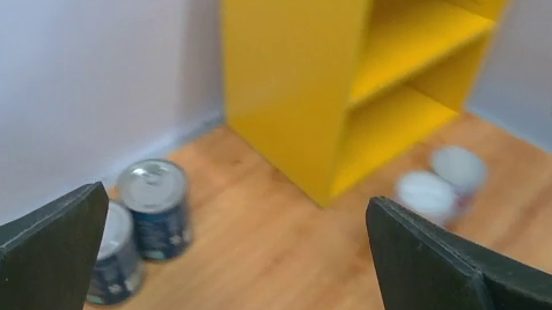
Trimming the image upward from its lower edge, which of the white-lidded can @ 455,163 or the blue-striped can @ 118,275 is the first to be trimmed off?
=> The blue-striped can.
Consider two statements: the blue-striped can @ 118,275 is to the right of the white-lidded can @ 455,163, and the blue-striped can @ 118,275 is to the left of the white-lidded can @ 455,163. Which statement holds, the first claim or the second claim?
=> The second claim.
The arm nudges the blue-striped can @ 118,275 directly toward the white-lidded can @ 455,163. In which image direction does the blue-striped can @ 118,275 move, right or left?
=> Right.
